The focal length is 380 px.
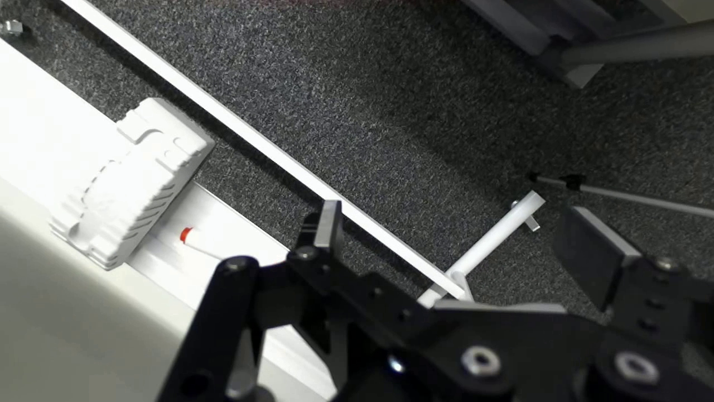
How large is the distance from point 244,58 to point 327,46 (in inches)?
8.48

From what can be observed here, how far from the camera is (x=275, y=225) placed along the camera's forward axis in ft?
3.566

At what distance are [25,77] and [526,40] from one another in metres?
0.889

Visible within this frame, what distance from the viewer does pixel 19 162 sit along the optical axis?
1.100 feet

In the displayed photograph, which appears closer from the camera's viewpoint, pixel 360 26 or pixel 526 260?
pixel 360 26

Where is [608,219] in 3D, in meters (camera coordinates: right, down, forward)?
(0.666, 0.048, 0.990)

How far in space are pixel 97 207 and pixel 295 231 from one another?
31.78 inches

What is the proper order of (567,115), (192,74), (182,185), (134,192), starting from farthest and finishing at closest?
(192,74) → (567,115) → (182,185) → (134,192)

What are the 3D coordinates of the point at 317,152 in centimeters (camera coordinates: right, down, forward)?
(-9.0, -12.8, 101.2)

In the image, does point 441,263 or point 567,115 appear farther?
point 441,263

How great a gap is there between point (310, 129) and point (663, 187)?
899mm

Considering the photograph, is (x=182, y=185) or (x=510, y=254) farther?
(x=510, y=254)

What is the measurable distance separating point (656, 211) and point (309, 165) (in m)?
0.901

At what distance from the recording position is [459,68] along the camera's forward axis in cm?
91.7

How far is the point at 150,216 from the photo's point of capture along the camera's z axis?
303 mm

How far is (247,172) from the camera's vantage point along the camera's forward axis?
104.9 cm

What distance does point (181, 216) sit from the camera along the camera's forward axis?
343mm

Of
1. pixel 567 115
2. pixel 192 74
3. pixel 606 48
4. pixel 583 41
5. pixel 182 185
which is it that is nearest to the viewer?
pixel 182 185

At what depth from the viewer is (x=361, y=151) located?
0.999 metres

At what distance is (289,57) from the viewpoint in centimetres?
94.9

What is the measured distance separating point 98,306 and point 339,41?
74.2 centimetres

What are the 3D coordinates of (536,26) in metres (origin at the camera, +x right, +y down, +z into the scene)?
(0.410, -0.384, 0.843)

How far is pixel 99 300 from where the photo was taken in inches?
24.76
